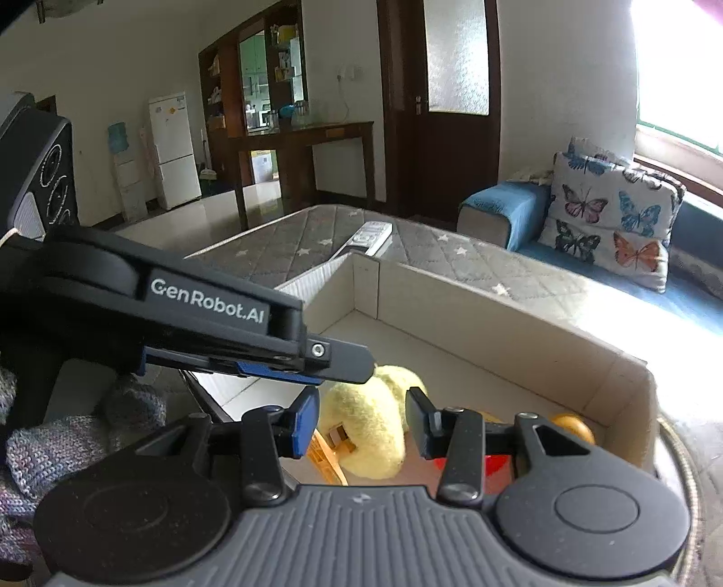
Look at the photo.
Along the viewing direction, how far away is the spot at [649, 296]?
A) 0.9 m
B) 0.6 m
A
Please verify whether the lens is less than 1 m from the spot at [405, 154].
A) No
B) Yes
A
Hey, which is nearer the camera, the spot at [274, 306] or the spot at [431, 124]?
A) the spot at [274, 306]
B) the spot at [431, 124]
A
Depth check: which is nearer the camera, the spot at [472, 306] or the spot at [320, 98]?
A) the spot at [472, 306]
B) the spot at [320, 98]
A
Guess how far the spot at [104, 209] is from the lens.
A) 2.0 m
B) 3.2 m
B
